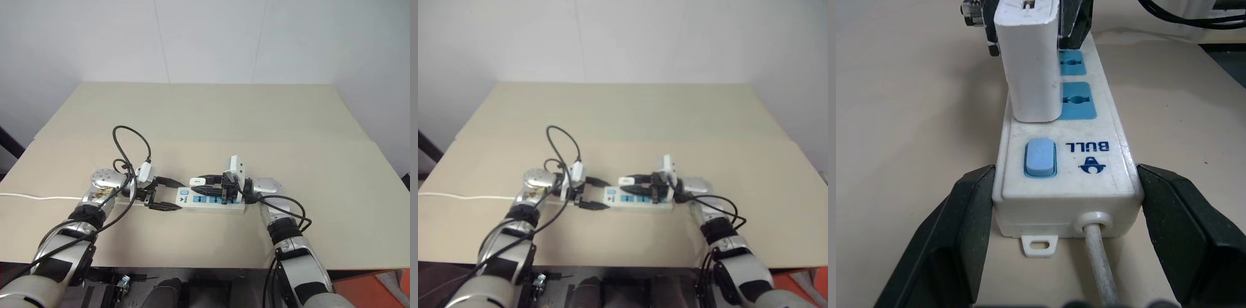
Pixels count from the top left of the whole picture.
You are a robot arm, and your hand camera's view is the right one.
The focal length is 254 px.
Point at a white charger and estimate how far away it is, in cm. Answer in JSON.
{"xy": [1028, 61], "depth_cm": 9.8}
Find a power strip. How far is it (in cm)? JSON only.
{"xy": [1069, 169], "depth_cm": 10.1}
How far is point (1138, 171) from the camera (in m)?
0.10
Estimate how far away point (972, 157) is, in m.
0.15
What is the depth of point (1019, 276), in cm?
10.4
